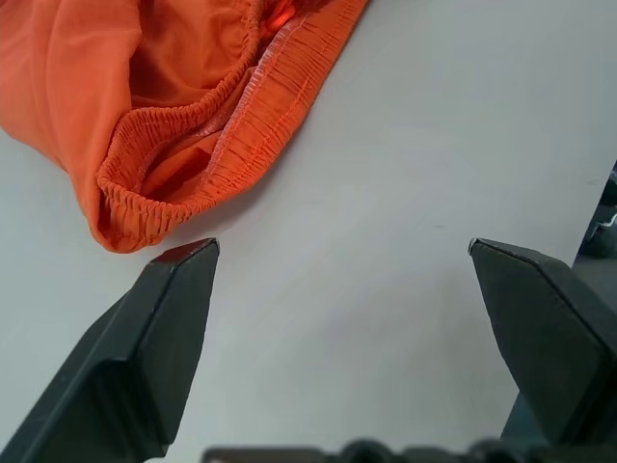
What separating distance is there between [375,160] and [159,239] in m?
0.099

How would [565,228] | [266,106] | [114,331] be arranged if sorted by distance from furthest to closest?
[266,106], [565,228], [114,331]

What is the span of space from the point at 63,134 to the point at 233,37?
0.095 meters

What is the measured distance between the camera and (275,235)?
0.166 metres

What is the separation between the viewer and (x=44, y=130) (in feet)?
0.610

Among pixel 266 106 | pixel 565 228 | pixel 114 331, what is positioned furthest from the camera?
pixel 266 106

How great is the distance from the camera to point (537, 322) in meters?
0.073

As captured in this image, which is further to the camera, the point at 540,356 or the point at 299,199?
the point at 299,199

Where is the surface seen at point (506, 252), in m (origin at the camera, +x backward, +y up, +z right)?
(-0.087, -0.005, 0.046)

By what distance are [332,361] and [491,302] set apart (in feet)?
0.213

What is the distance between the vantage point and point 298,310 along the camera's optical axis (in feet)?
0.493

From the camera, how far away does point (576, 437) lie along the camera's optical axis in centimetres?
6.4

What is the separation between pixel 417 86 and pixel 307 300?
0.106 m

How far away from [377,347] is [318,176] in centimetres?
7.8

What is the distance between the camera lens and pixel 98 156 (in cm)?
14.8

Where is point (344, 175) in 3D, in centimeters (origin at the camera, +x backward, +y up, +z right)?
(-16.6, 2.5, 1.6)

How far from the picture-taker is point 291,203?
170 mm

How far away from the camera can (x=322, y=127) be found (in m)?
0.178

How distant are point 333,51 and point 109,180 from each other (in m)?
0.119

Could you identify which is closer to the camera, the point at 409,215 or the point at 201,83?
the point at 409,215

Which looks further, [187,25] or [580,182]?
[187,25]

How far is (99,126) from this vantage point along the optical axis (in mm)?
152

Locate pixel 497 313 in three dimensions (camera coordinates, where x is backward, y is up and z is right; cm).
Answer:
(-9.0, -2.0, 4.5)
